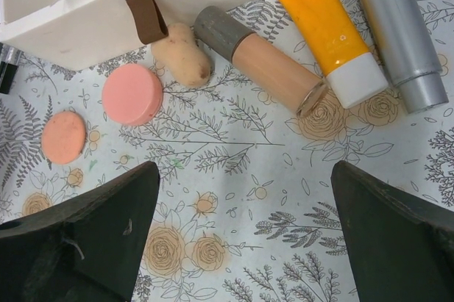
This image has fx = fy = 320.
Would the silver tube near (395, 22) have a bigger row number than the beige bottle near (266, 70) in an image array where row 0 is the top? Answer in JSON.
=> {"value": "no"}
Is the beige bottle near (266, 70)'s pixel column index in the image higher than the beige sponge's? Answer in JSON.
=> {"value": "yes"}
Which horizontal direction in the image must a gripper holding the beige bottle near (266, 70) go to deliver it to the beige sponge, right or left? Answer in JSON.
=> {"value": "left"}
